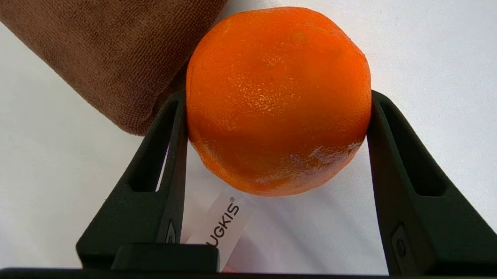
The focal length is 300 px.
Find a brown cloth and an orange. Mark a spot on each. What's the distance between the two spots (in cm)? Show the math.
Brown cloth: pixel (108, 6), depth ≈ 13.3 cm
Orange: pixel (277, 86), depth ≈ 9.6 cm
Gap across the image ≈ 8.1 cm
Depth gap = 13.3 - 9.6 = 3.7 cm
Straight-line distance = sqrt(gap across the image^2 + depth gap^2) = sqrt(8.1^2 + 3.7^2) = 8.9 cm
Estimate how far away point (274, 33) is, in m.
0.103
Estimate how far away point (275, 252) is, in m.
0.168
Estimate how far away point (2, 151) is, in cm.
19.4
